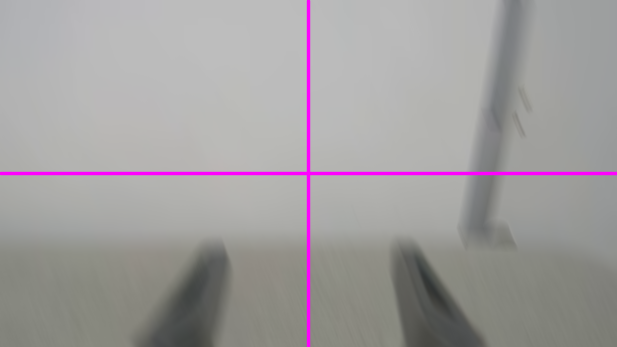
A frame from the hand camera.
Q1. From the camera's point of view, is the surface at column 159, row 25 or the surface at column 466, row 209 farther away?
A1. surface at column 466, row 209

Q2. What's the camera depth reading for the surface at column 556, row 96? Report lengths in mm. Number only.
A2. 602

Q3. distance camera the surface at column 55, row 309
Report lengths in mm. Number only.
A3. 345

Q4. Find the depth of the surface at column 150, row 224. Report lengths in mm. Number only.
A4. 608

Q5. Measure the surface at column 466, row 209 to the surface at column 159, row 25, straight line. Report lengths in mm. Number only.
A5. 515

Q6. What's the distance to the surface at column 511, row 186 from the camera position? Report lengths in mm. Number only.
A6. 655

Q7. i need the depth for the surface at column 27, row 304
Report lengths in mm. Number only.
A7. 354

